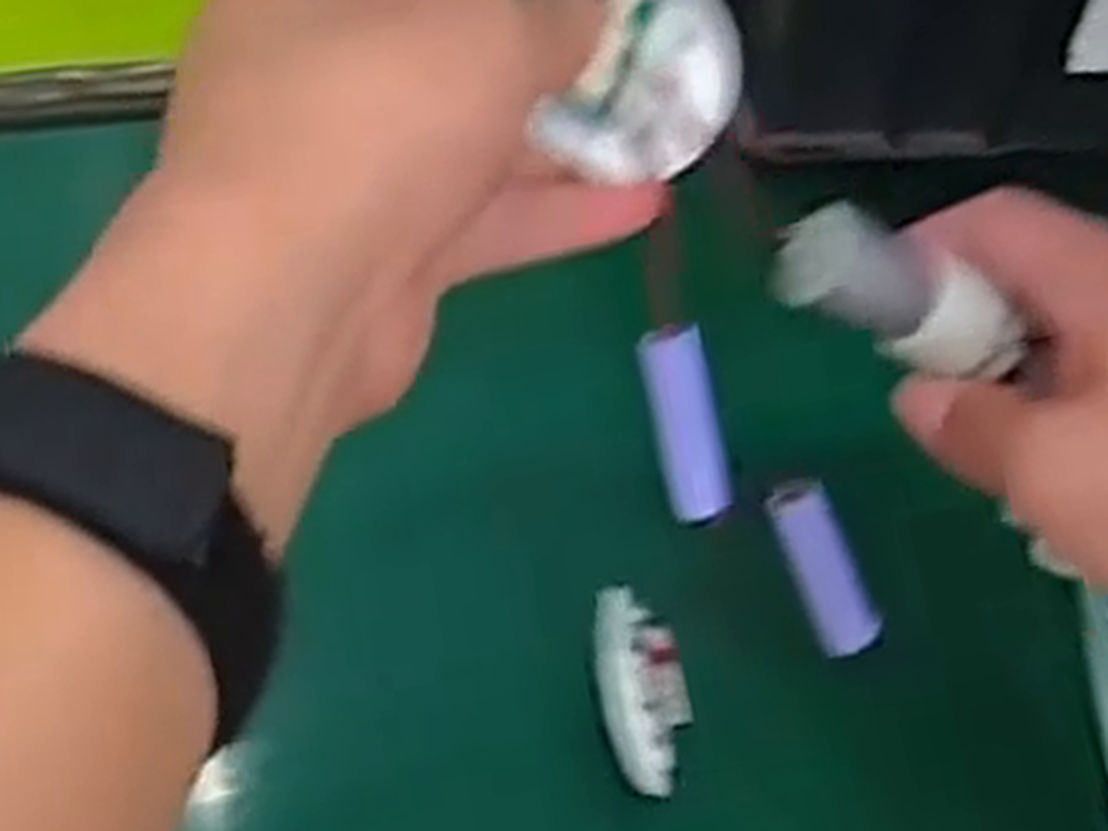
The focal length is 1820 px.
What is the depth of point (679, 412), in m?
0.456
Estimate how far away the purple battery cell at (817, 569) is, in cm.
50.1
